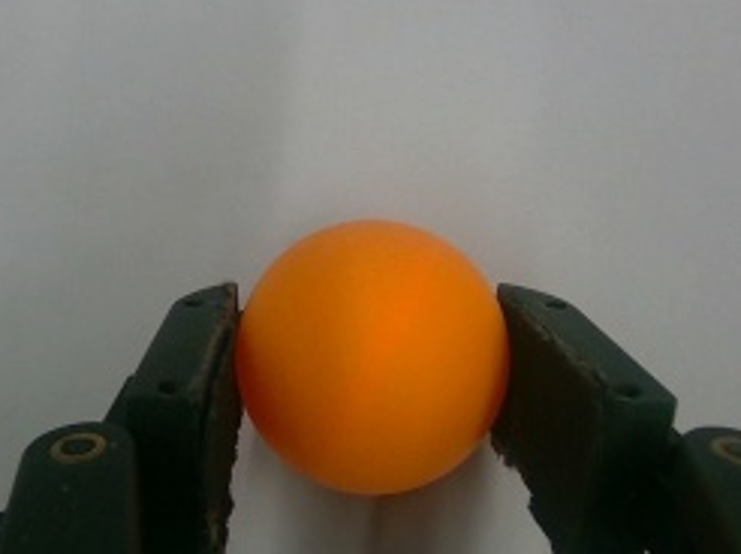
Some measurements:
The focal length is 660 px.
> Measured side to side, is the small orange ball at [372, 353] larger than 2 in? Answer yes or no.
No
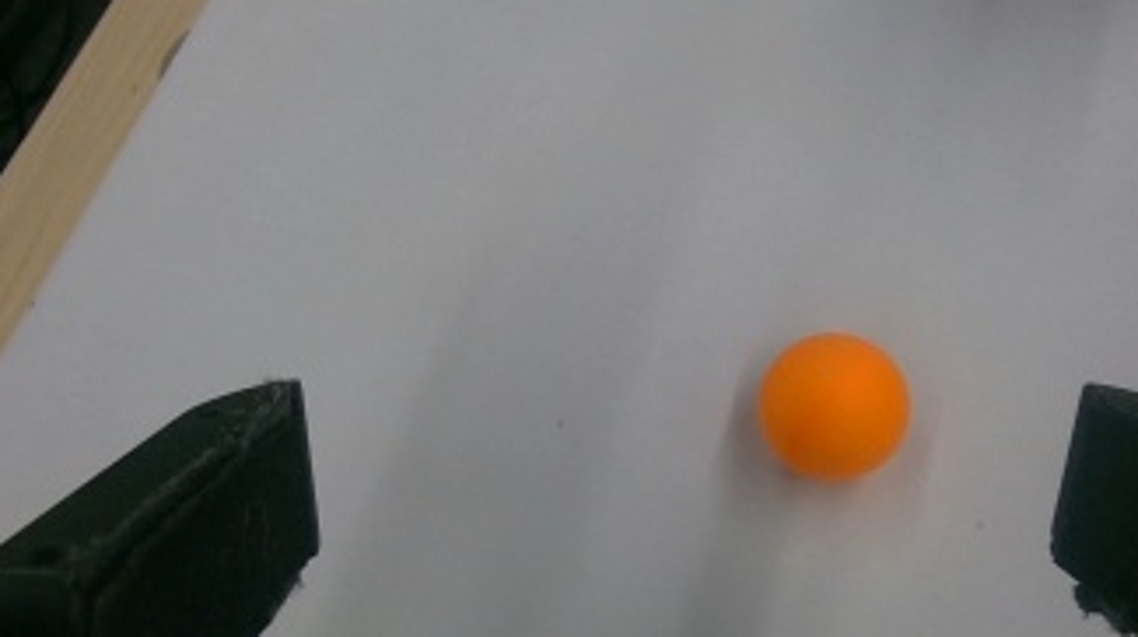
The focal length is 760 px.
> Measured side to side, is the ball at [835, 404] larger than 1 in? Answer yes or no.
Yes
